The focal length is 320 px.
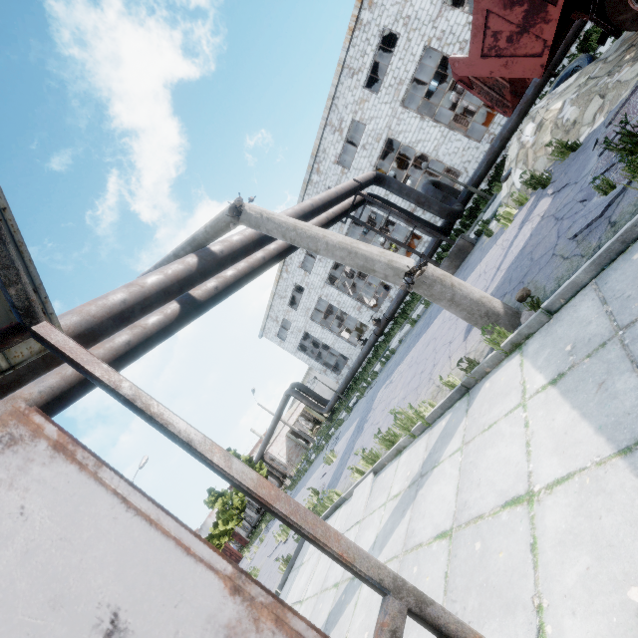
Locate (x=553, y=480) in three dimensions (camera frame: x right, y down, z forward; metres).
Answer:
(1.65, 1.14, 2.25)

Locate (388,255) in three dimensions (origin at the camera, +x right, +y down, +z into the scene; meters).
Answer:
(1.02, -0.93, 4.68)

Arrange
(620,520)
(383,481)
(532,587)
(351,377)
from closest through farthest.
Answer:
1. (620,520)
2. (532,587)
3. (383,481)
4. (351,377)

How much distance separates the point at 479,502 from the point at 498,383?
58.5 inches

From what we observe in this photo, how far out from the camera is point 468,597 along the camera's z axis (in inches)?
93.4

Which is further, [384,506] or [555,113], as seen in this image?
[555,113]

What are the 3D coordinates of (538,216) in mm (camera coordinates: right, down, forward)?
(4264, -1982, 6188)

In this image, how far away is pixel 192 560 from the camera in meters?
0.67

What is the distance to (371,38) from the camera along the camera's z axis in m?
17.8

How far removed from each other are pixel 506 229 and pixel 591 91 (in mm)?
2940

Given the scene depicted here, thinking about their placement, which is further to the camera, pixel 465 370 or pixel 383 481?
pixel 383 481

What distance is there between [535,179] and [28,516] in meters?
8.81

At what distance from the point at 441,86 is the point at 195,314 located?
3727 centimetres

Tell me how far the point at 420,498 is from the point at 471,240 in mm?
9947

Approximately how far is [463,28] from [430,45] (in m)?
1.61

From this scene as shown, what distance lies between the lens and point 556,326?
3357mm

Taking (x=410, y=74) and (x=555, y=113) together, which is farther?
(x=410, y=74)

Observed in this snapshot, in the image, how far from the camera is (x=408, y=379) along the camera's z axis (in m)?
8.95

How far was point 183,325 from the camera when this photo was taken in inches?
251

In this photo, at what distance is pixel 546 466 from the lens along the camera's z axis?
239 centimetres

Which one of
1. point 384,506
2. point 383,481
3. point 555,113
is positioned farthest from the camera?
point 555,113

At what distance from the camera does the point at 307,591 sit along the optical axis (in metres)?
6.30

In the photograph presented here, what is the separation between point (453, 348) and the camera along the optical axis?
652 centimetres
